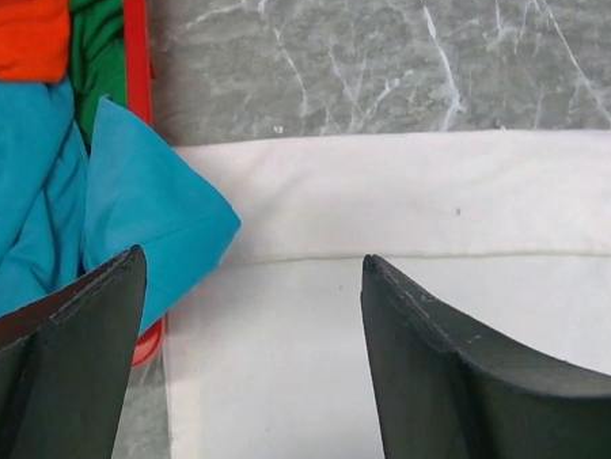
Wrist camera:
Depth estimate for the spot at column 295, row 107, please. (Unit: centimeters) Approximately 41.8 cm.
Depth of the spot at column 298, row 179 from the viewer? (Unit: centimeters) Maybe 40.0 cm.
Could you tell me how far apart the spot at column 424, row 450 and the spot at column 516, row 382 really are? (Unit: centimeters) About 3.1 cm.
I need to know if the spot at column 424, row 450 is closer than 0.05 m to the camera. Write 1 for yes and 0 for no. 0
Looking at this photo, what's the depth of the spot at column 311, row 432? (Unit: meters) It's roughly 0.355 m from the lens.
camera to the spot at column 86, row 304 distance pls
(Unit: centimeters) It's about 10.2 cm away.
